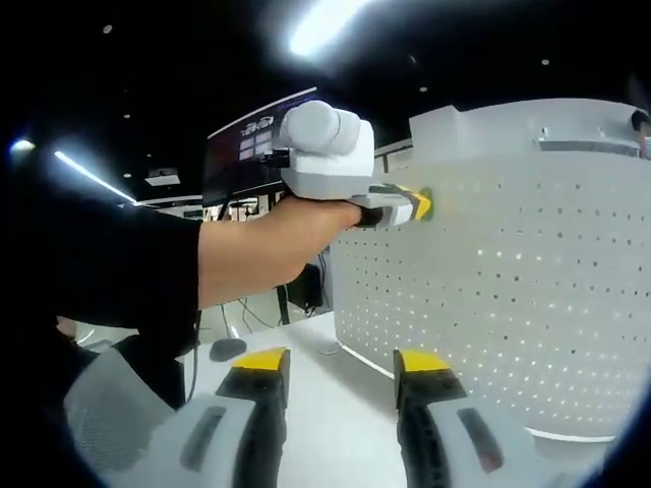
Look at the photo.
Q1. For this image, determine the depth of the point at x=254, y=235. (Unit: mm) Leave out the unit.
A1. 147

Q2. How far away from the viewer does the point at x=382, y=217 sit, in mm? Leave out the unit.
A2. 194

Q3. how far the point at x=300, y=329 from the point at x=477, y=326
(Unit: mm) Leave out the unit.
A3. 478

